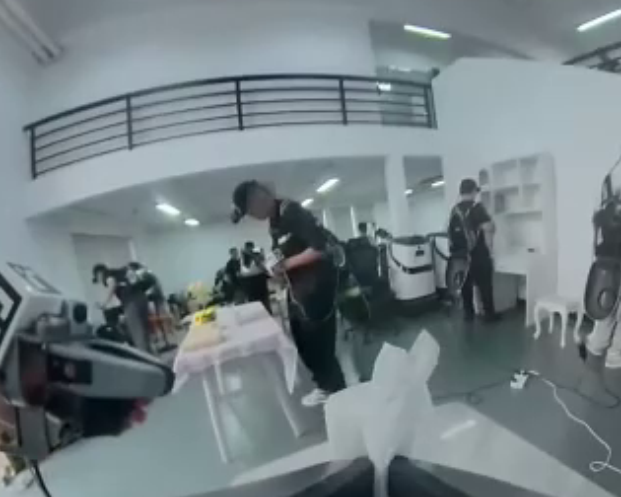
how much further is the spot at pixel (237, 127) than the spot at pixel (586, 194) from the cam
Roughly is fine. 6 feet.
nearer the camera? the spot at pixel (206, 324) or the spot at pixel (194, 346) The spot at pixel (194, 346).
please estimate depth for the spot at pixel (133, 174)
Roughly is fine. 12 feet.
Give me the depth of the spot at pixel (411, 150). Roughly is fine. 14 feet.
